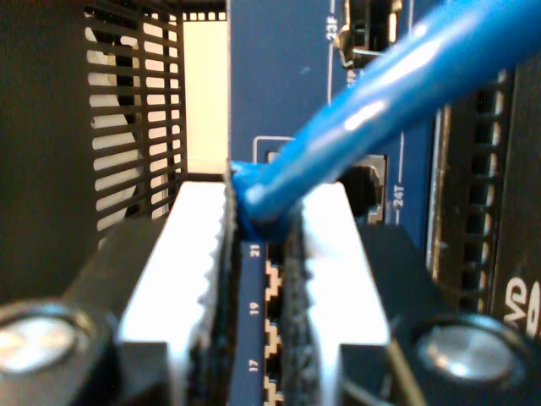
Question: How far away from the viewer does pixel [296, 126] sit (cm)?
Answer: 11.3

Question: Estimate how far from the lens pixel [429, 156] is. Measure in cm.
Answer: 11.0

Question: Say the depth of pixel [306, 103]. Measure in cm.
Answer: 11.2

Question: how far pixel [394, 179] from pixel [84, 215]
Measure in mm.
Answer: 284

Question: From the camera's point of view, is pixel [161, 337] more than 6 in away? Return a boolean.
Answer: False

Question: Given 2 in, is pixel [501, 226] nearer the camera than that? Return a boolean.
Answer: False

